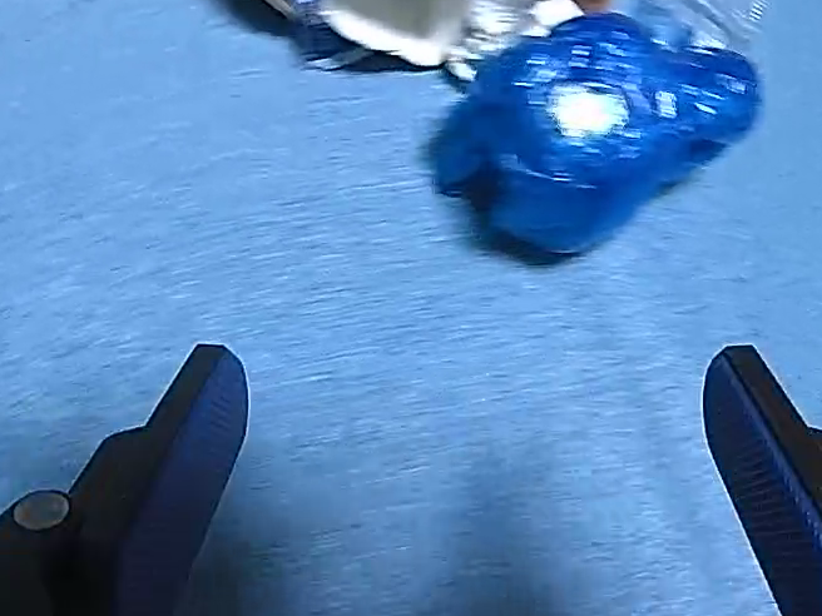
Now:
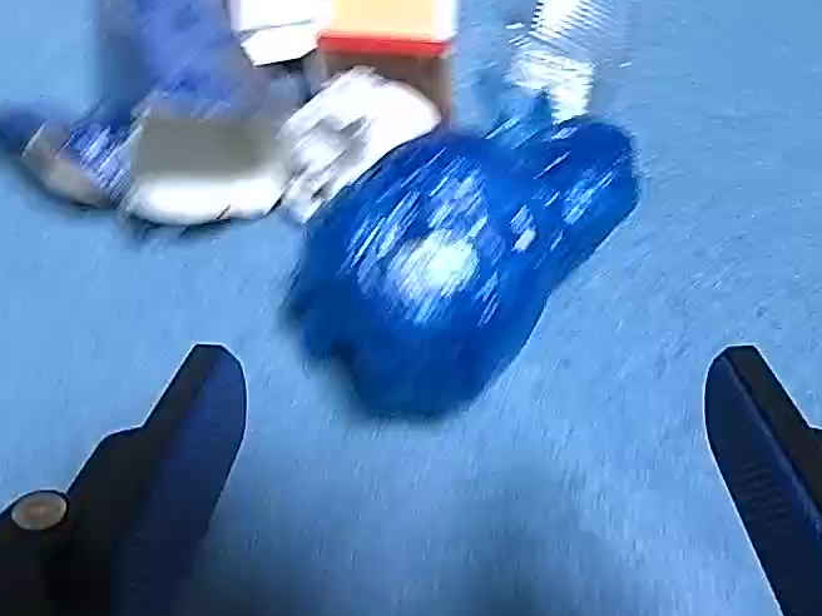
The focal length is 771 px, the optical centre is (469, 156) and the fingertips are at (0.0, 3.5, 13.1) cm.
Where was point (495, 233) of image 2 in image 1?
[644, 98]
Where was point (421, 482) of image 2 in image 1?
[510, 314]
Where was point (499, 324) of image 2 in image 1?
[632, 173]
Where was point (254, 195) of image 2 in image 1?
[423, 49]
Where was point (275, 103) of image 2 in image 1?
out of view
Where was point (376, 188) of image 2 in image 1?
[549, 39]
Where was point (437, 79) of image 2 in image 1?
[599, 2]
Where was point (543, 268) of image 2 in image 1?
[675, 141]
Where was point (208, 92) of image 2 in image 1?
out of view
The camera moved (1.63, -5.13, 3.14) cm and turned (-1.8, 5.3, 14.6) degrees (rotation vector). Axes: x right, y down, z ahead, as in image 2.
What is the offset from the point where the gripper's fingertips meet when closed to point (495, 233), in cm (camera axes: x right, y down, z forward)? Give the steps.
In image 1: (644, 98)
Lens distortion: small
With the camera's turn undone = (644, 98) rotated by (1.8, -5.3, -14.6) degrees = (549, 42)
Parallax in y = 42 - 233 = -191 px
Pixels from centre = 42 - 156 = -114 px
Depth = (focal length * move down - pixels from centre * move ahead) / parallax = (771 * (-5.13) - (-114) * 3.14) / (-191) = (-3955.23 - (-357.96)) / (-191) = -3597.27 / (-191) = 18.8 cm
Right of the camera = (x - centre x) * depth / focal length = (495 - 469) * 18.8 / 771 = 0.6 cm
Down from the camera = (y - centre y) * depth / focal length = (233 - 156) * 18.8 / 771 = 1.9 cm
Offset = (right, down, depth) - fingertips = (0.6, 1.9, 18.8) - (0.0, 3.5, 13.1) = (0.6, -1.6, 5.7) cm
Between the fingers? no
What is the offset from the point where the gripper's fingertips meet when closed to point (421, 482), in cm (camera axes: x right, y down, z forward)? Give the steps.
In image 1: (510, 314)
Lens distortion: too large to triangulate
Depth ~ 19.5 cm
Right of the camera ~ -1.3 cm
Down from the camera ~ 8.8 cm
Offset = (right, down, depth) - fingertips = (-1.3, 8.8, 19.5) - (0.0, 3.5, 13.1) = (-1.3, 5.3, 6.4) cm
Between the fingers? no
